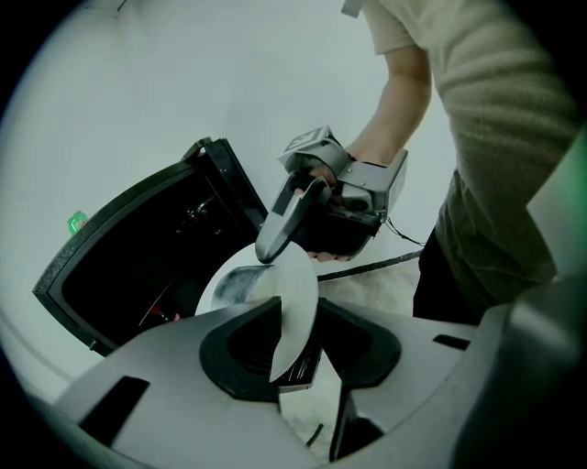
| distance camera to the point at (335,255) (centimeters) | 15.5 |
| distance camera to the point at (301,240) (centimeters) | 15.8 |
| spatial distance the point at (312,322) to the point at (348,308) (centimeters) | 2.9 |
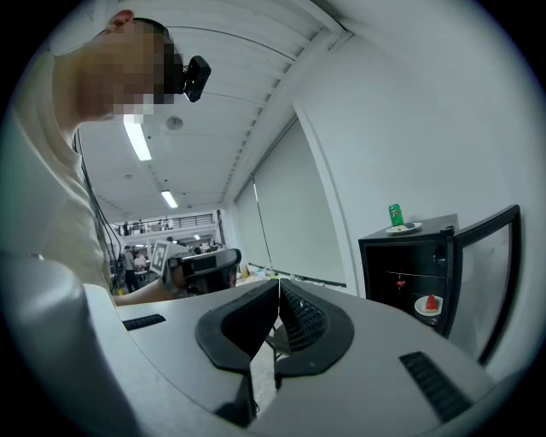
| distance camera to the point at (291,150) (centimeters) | 168.9 |
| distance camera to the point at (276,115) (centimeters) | 152.0 |
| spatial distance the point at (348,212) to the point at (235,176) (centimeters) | 278.6 |
